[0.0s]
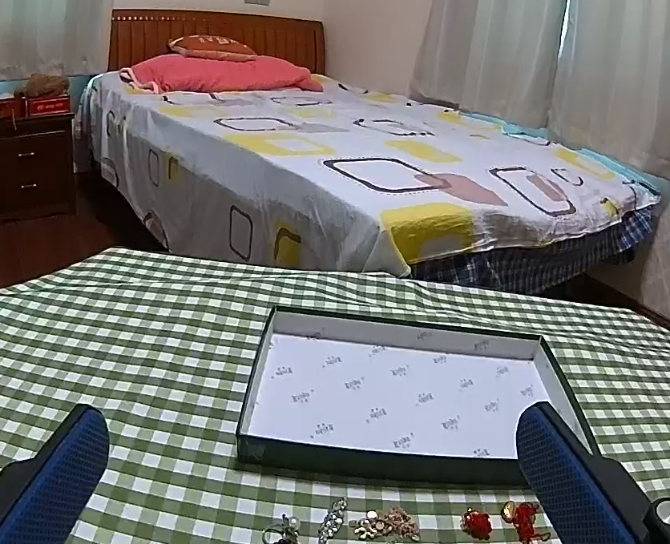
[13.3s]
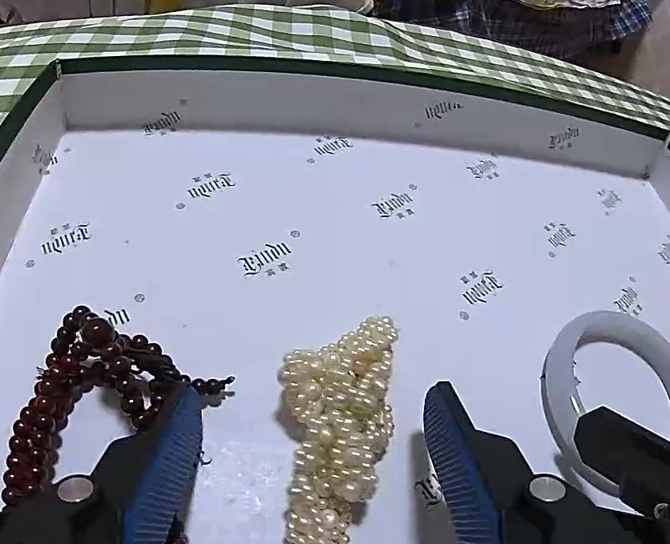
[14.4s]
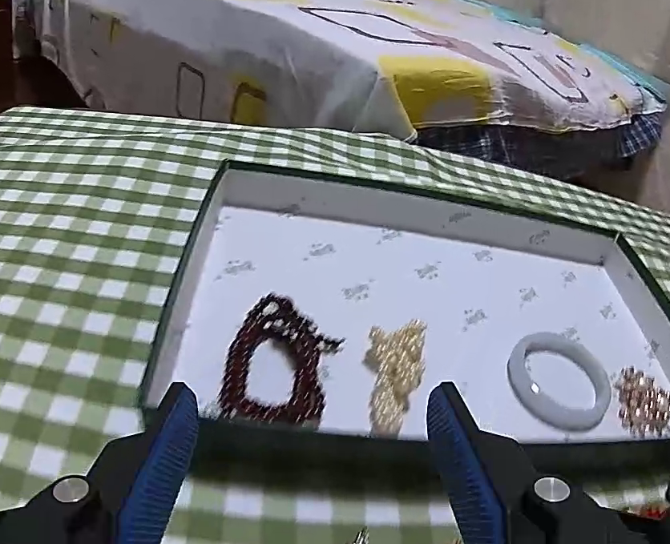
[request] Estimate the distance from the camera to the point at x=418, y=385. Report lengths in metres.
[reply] About 0.25 m
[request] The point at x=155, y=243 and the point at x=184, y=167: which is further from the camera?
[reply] The point at x=184, y=167
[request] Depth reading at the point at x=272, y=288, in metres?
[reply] About 0.29 m
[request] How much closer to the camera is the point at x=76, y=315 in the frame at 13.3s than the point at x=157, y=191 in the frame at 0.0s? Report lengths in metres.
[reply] 1.34 m
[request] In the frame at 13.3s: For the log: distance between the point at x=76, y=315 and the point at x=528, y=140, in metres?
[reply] About 0.22 m
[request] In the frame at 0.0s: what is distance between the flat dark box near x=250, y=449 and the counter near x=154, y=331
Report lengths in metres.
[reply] About 0.22 m
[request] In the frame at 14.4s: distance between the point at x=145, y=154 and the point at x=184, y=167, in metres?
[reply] About 0.04 m
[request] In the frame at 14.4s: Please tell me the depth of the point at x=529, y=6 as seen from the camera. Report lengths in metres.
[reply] About 1.61 m
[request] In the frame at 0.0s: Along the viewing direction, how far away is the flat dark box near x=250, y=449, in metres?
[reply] About 0.38 m
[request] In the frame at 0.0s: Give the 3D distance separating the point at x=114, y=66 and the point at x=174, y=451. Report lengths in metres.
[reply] About 2.36 m
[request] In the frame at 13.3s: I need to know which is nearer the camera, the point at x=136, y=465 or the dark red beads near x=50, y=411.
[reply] The point at x=136, y=465
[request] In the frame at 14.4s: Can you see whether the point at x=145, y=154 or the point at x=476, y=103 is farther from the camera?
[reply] The point at x=476, y=103
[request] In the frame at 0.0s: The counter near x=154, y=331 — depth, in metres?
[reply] About 0.54 m
